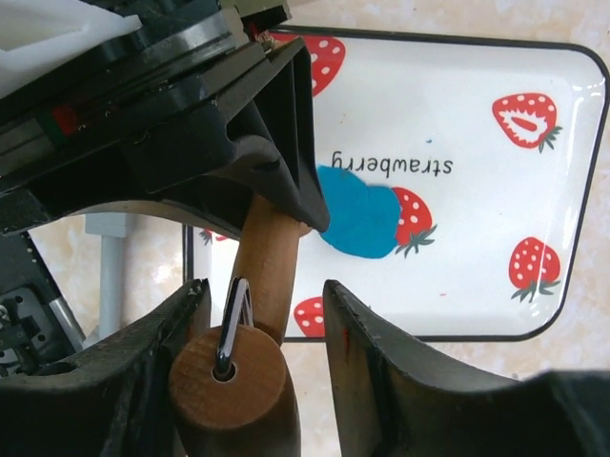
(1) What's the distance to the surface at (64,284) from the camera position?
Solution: 35.2 centimeters
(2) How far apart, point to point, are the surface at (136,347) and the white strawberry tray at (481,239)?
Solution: 37.0 centimeters
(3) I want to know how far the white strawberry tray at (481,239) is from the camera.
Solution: 39.5 centimeters
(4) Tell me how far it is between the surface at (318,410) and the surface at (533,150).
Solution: 32.0 centimeters
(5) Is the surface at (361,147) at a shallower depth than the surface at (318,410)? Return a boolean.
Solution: true
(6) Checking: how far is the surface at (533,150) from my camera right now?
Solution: 38.1 centimeters
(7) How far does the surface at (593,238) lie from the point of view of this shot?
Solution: 41.3 centimeters
